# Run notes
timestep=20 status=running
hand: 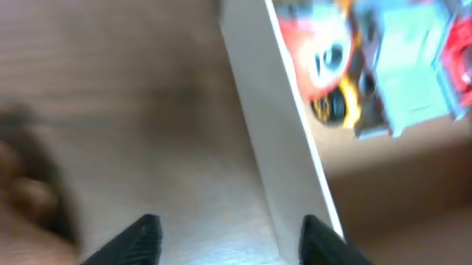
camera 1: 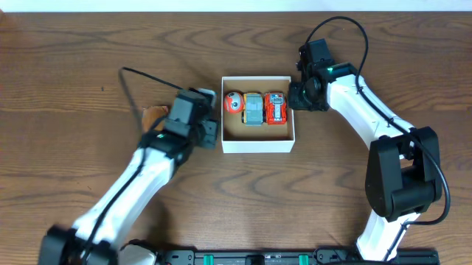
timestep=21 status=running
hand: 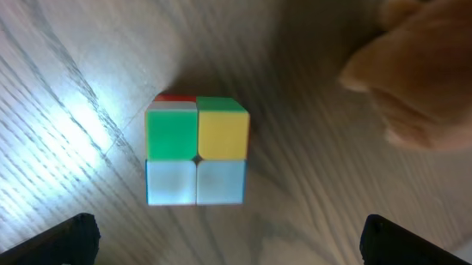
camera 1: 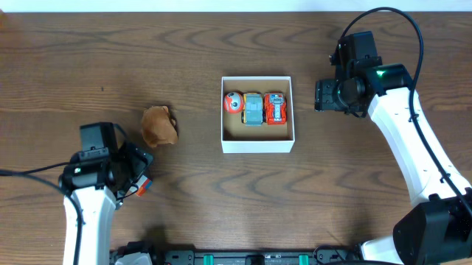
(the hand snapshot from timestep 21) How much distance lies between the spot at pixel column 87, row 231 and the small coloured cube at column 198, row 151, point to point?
About 60mm, straight-line.
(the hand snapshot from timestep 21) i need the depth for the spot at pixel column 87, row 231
Its depth is about 92mm.
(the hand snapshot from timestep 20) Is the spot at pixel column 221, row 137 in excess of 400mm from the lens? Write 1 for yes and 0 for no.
0
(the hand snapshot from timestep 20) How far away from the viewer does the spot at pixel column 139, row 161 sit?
Its depth is about 194mm.
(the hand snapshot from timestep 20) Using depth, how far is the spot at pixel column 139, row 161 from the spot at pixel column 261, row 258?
Approximately 109mm.
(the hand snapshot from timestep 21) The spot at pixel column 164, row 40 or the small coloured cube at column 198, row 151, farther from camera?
The spot at pixel column 164, row 40 is the farther one.
